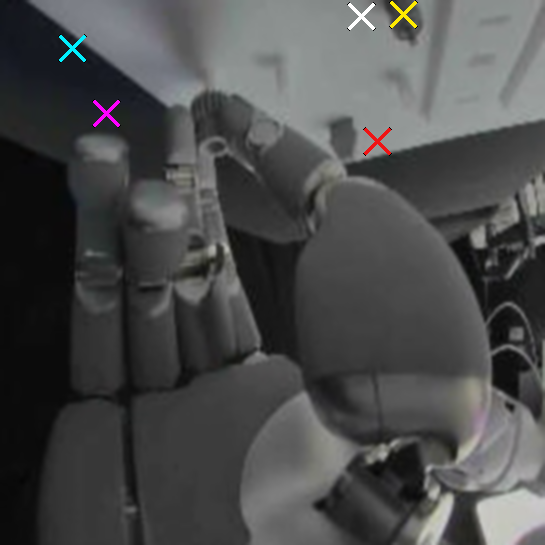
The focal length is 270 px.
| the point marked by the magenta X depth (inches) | 5.6 |
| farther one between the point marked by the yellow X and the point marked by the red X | point marked by the red X |
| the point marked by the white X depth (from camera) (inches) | 3.6 |
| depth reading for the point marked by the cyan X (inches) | 3.5 |
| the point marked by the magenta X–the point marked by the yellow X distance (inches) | 7.1 |
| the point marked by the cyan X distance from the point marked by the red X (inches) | 9.0 |
